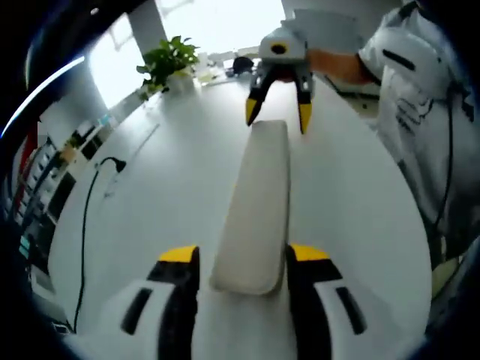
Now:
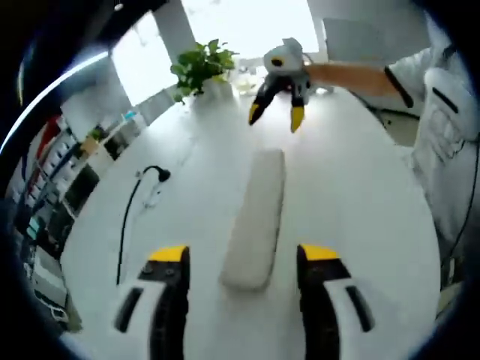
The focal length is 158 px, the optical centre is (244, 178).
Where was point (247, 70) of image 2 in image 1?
[216, 64]
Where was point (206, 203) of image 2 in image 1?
[149, 184]
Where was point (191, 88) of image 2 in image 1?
[155, 84]
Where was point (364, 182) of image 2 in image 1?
[311, 147]
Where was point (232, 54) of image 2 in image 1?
[194, 48]
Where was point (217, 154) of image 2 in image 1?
[166, 140]
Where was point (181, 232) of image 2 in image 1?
[126, 213]
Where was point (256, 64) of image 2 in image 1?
[224, 58]
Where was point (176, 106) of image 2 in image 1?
[144, 103]
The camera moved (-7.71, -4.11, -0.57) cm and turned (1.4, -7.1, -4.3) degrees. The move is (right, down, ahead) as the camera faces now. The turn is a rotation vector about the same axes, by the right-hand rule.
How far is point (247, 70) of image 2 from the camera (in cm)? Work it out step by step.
Same point in image 1: (216, 64)
Lens distortion: too large to triangulate
Depth by eye ~ 128.1 cm
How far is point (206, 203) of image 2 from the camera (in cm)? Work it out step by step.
Same point in image 1: (149, 184)
Lens distortion: too large to triangulate
Depth by eye ~ 28.3 cm
